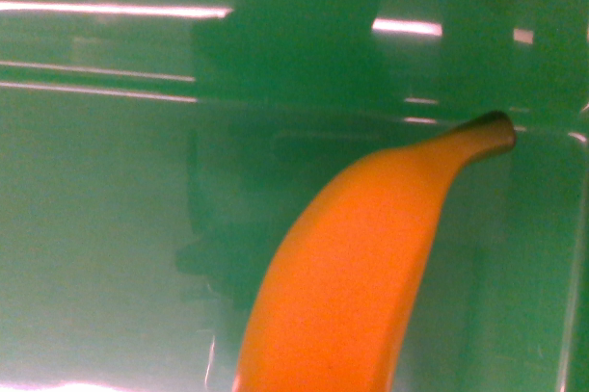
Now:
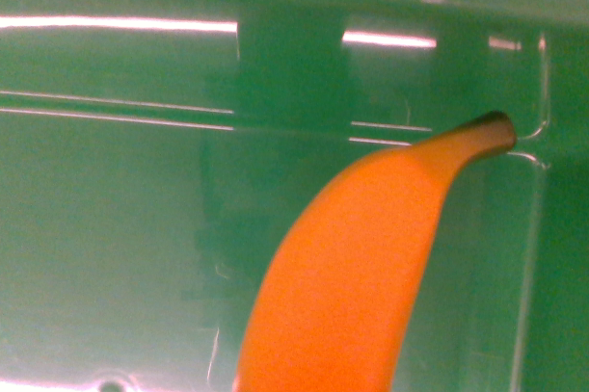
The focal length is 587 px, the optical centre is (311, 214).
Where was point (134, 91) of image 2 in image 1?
[107, 57]
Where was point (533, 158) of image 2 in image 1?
[583, 138]
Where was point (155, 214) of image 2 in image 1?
[133, 205]
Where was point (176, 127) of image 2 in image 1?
[158, 101]
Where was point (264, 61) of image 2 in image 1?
[262, 21]
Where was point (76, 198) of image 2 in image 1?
[39, 186]
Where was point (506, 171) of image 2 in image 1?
[550, 154]
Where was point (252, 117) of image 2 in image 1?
[248, 89]
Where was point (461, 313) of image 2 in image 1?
[495, 321]
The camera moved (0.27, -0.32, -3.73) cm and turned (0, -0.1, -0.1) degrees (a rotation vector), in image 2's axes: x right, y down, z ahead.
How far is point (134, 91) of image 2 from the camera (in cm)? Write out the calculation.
Same point in image 1: (107, 57)
Lens distortion: small
Without the rotation = (107, 57) rotated by (0, 0.1, 0.1) degrees = (108, 57)
Disparity in y = 57 - 91 = -34 px
Pixels from centre = 57 - 214 = -157 px
Depth = (focal length * move down - pixels from centre * move ahead) / disparity = (587 * (-0.32) - (-157) * (-3.73)) / (-34) = (-187.84 - 585.61) / (-34) = -773.45 / (-34) = 22.7 cm
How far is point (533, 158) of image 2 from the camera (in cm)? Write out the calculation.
Same point in image 1: (583, 138)
Lens distortion: small
Without the rotation = (583, 138) rotated by (0, 0.1, 0.1) degrees = (584, 138)
Disparity in x = 584 - 533 = 51 px
Pixels from centre = 584 - 311 = 273 px
Depth = (focal length * move right - pixels from centre * move ahead) / disparity = (587 * 0.27 - 273 * (-3.73)) / 51 = (158.49 - (-1018.29)) / 51 = 1176.78 / 51 = 23.1 cm
